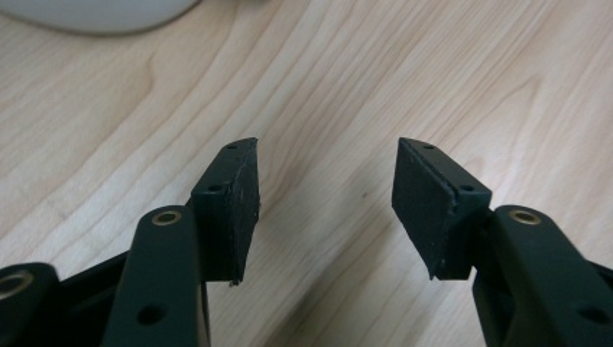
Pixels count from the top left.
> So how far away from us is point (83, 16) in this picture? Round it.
0.13 m
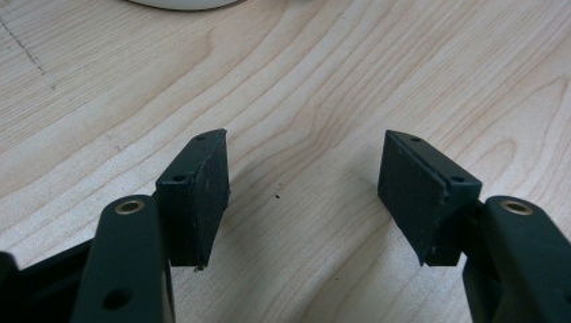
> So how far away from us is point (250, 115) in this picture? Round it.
0.12 m
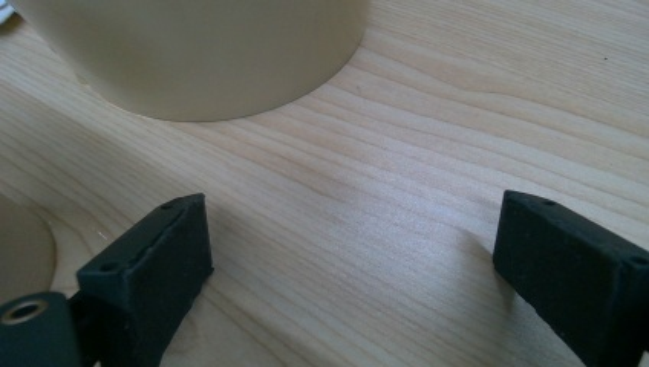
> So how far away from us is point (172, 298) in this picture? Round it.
0.07 m
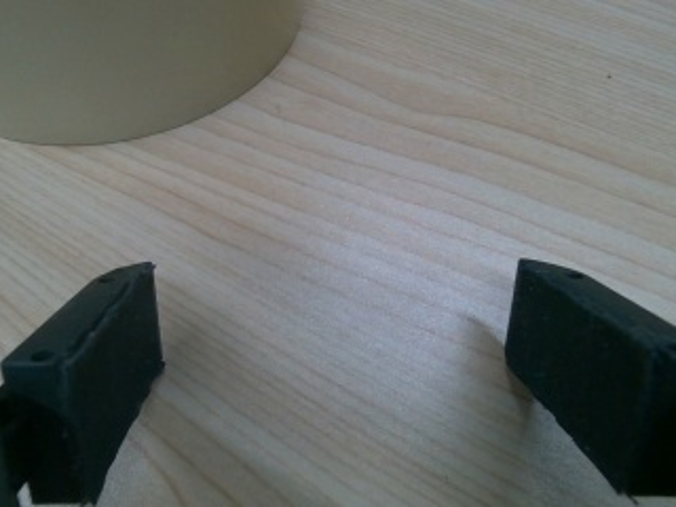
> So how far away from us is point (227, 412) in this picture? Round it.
0.09 m
